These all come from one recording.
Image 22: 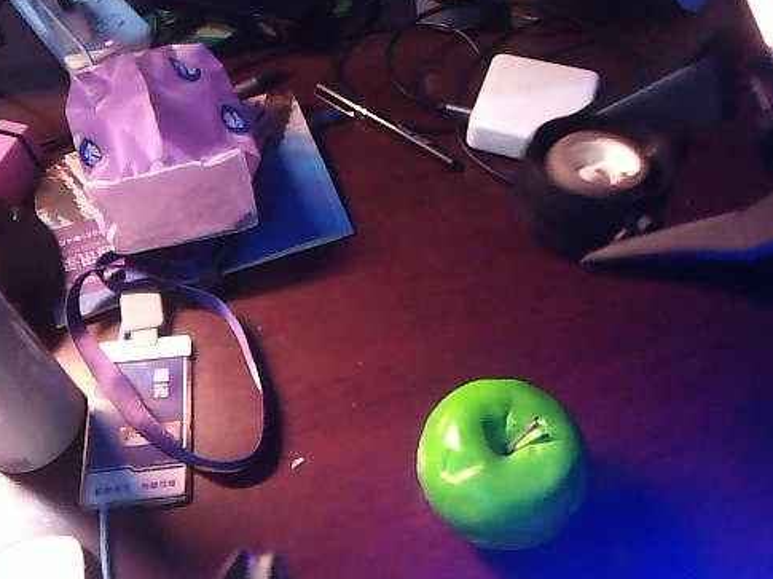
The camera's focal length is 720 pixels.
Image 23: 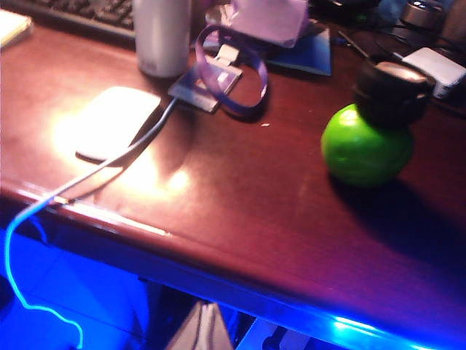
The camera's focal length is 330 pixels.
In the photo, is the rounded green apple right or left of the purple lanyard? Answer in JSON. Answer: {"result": "right"}
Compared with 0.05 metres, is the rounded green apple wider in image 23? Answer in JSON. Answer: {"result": true}
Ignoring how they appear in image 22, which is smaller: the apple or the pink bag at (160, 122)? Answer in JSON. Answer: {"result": "apple"}
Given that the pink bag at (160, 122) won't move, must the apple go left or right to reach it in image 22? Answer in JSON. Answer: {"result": "left"}
